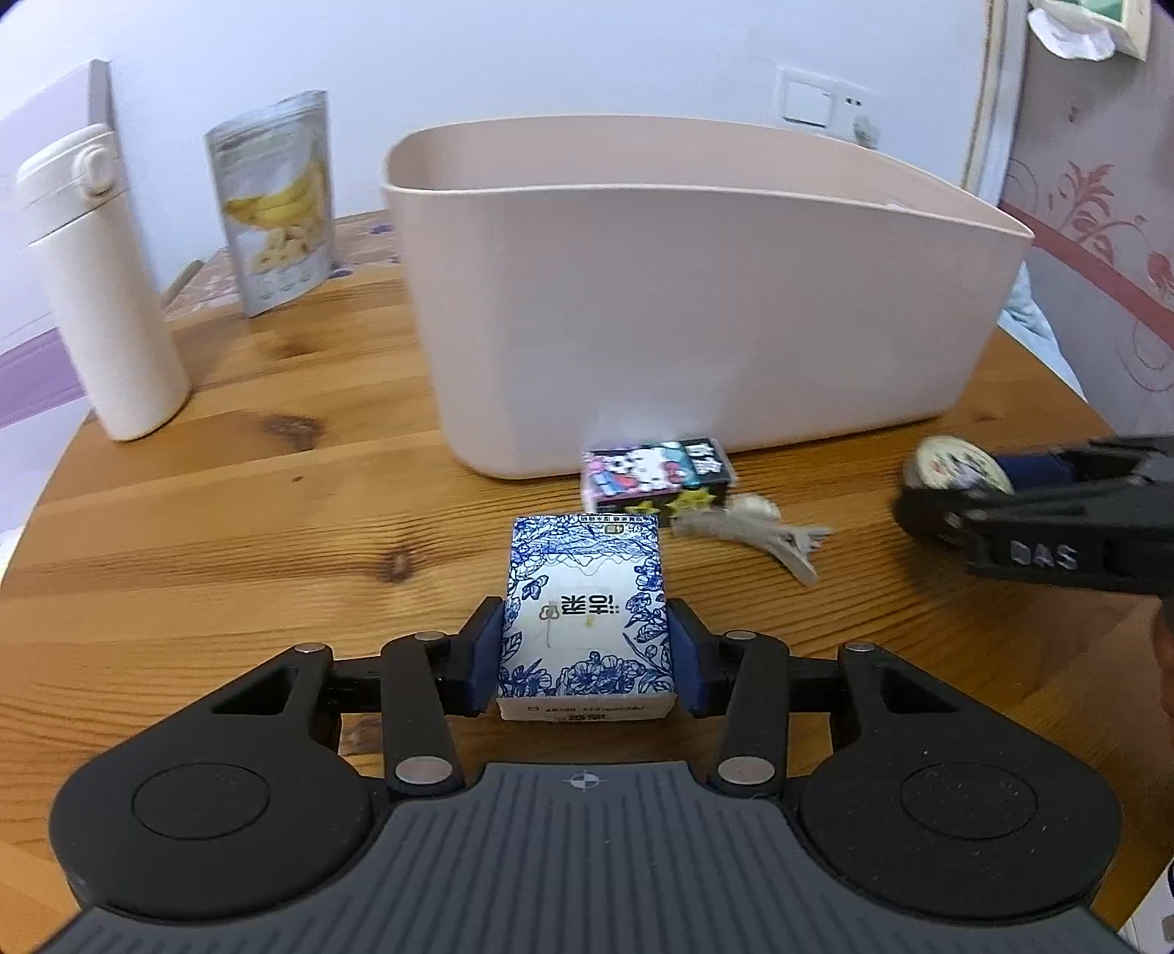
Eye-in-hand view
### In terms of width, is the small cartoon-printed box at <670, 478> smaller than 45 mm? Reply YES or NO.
YES

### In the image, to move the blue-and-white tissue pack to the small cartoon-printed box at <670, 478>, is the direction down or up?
up

